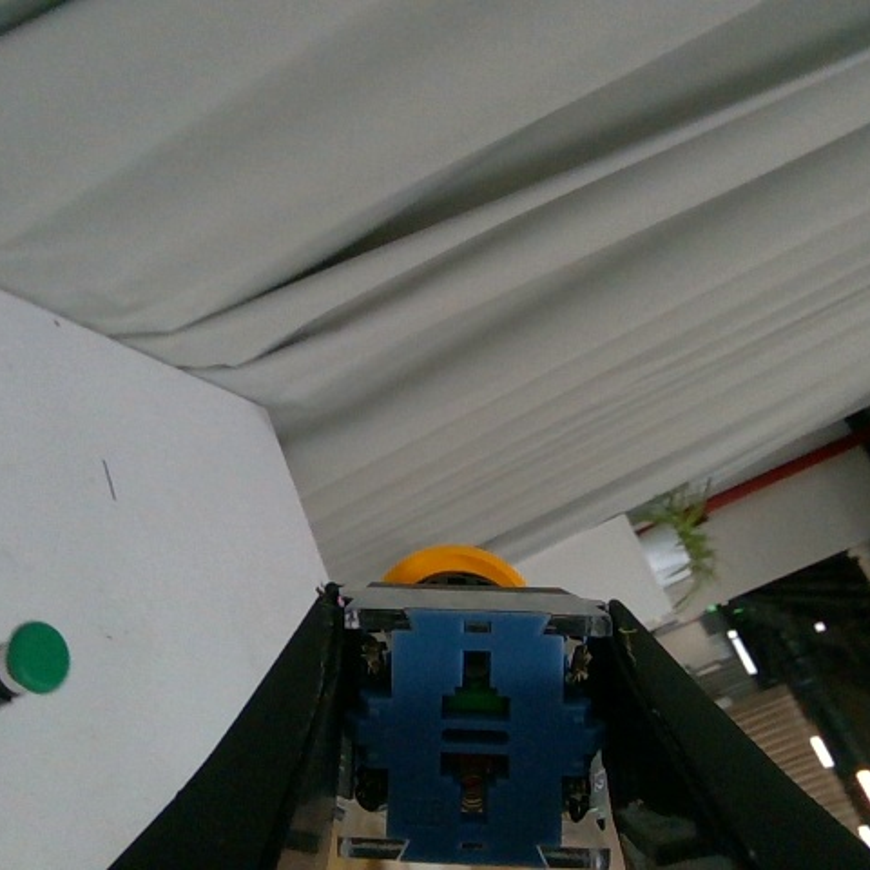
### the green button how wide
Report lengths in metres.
I'd put it at 0.035 m.

